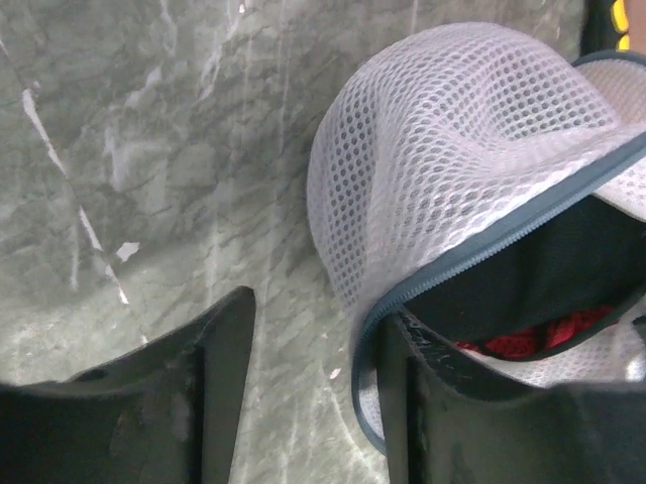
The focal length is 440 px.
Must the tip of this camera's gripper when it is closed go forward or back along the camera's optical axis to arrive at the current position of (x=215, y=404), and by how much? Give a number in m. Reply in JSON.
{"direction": "back", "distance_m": 0.051}

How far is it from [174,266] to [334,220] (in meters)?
0.070

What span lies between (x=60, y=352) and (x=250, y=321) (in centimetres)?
8.0

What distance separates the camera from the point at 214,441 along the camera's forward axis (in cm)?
9.9

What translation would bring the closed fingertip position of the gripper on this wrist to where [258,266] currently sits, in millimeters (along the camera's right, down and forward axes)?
(-27, -7, 58)

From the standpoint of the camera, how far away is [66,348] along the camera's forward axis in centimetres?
16.4

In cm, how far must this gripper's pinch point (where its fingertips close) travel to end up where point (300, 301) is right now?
8.0

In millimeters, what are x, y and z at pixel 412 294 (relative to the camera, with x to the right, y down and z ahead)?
(24, 14, 117)

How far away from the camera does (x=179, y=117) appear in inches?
6.63

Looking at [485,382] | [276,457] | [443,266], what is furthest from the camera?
[276,457]

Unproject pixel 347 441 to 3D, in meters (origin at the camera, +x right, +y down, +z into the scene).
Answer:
(0.016, 0.129, 0.280)

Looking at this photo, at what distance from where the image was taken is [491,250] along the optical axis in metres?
0.110

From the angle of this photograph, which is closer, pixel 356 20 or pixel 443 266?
pixel 443 266

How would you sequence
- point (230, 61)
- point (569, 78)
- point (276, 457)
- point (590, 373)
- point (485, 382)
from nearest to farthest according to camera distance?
point (485, 382), point (569, 78), point (230, 61), point (590, 373), point (276, 457)

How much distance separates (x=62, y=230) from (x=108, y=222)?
0.050 feet

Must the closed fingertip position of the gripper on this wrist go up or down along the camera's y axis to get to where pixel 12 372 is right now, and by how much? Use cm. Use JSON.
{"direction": "down", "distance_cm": 2.8}

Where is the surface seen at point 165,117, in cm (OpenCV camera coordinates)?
(-6.0, -4.7, 16.5)

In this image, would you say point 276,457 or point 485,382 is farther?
point 276,457

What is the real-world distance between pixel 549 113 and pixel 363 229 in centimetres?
7.2

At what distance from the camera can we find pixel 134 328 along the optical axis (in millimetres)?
178

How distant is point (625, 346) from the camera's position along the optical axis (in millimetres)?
191

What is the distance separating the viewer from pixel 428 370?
0.078 meters

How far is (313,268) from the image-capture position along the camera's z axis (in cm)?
22.8

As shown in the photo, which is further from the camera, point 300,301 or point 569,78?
point 300,301

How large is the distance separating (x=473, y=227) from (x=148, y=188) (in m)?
0.121

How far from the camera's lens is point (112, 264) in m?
0.166
